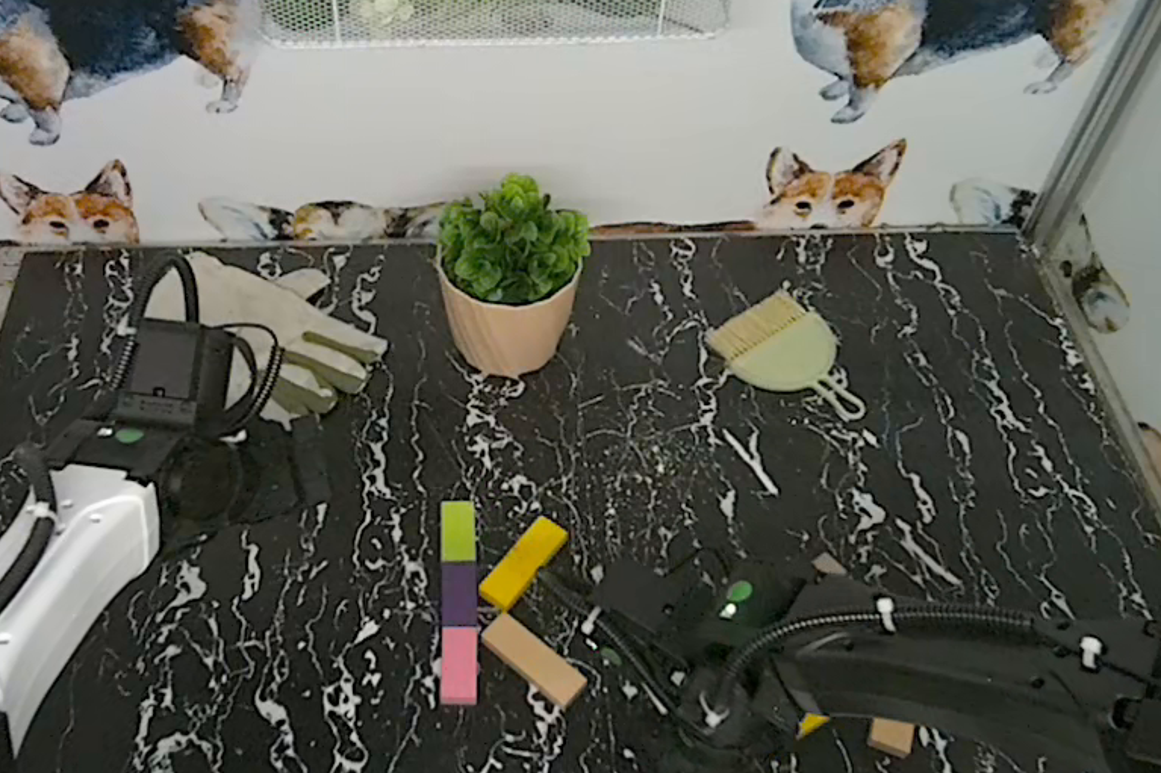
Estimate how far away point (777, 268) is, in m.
1.22
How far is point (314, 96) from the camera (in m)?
1.14
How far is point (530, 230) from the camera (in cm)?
103.3
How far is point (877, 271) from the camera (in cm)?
121.7
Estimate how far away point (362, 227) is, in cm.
126.6
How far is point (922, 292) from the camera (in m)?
1.20
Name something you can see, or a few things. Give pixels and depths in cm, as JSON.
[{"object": "pink block", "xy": [459, 648], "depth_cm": 93.3}, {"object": "green dustpan brush", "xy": [786, 345], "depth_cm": 114.5}, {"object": "potted green plant", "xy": [510, 260], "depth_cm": 103.6}]
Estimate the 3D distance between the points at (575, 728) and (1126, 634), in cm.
48.5
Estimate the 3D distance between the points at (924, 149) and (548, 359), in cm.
46.9
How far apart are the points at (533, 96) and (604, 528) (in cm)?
43.6
